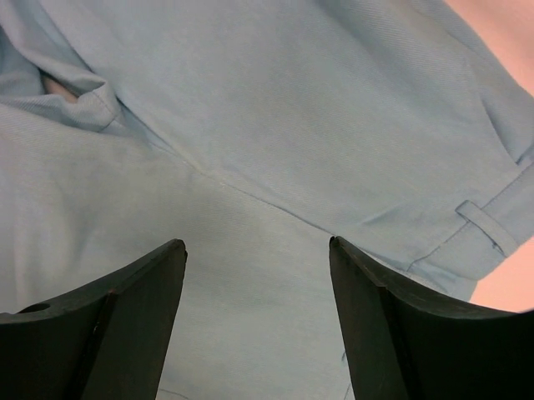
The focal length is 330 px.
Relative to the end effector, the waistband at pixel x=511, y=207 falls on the right.
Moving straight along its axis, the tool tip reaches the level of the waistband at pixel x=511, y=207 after 9.7 centimetres.
